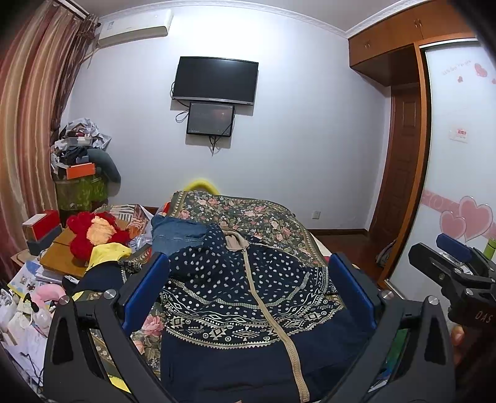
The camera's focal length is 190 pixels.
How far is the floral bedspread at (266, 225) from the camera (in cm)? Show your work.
Physical size ≈ 74.7 cm
Opposite edges: (175, 192), (316, 243)
Size in pixels = √((316 − 175)² + (243 − 192)²) = 150 px
Depth = focal length × physical size / size in pixels = 190 × 74.7 / 150 = 94.6 cm
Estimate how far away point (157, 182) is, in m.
1.644
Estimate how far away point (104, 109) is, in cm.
131.9
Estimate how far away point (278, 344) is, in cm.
24.2
